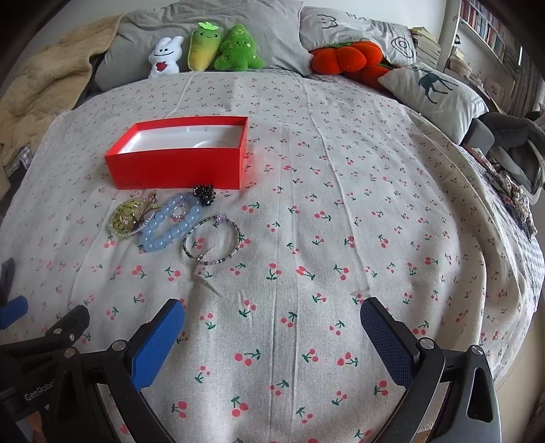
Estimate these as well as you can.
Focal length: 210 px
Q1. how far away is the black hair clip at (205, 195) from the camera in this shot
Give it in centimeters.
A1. Close to 21.4 cm.

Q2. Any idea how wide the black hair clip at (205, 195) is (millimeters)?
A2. Somewhere near 24 mm.

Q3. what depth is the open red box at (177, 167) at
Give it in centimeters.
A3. 20.8 cm or so.

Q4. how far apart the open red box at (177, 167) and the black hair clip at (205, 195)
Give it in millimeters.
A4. About 48 mm apart.

